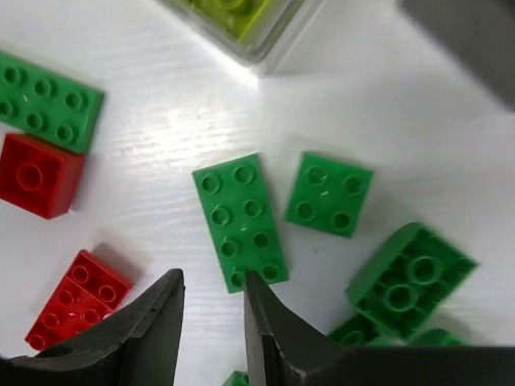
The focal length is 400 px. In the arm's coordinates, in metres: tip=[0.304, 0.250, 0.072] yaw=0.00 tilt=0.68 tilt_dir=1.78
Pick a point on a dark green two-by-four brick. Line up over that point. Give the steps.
Dark green two-by-four brick: at (231, 188)
Where the gripper would land: (232, 250)
Error right in the image ≈ -0.001 m
Error up in the image ≈ 0.029 m
Image right, in the arm's axes = (cos(yaw), sin(yaw)) = (cos(0.00), sin(0.00)) = (1.000, 0.000)
Image up, in the arm's axes = (-sin(yaw), cos(yaw)) = (0.000, 1.000)
Move = error right × image right + error up × image up = -0.001 × (1.000, 0.000) + 0.029 × (0.000, 1.000) = (-0.001, 0.029) m
New position = tip + move = (0.304, 0.250) + (-0.001, 0.029) = (0.303, 0.279) m
Length of the move = √((-0.001)² + 0.029²) = 0.029 m
Lined up to begin with (within 0.02 m)? 0.029 ≥ 0.02, so no
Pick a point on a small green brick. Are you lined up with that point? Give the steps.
Small green brick: at (12, 91)
Where the gripper would land: (232, 250)
Error right in the image ≈ -0.107 m
Error up in the image ≈ 0.075 m
Image right, in the arm's axes = (cos(yaw), sin(yaw)) = (cos(0.00), sin(0.00)) = (1.000, 0.000)
Image up, in the arm's axes = (-sin(yaw), cos(yaw)) = (0.000, 1.000)
Move = error right × image right + error up × image up = -0.107 × (1.000, 0.000) + 0.075 × (0.000, 1.000) = (-0.107, 0.075) m
New position = tip + move = (0.304, 0.250) + (-0.107, 0.075) = (0.197, 0.325) m
Length of the move = √((-0.107)² + 0.075²) = 0.131 m
Lined up (within 0.02 m)? 0.131 ≥ 0.02, so no
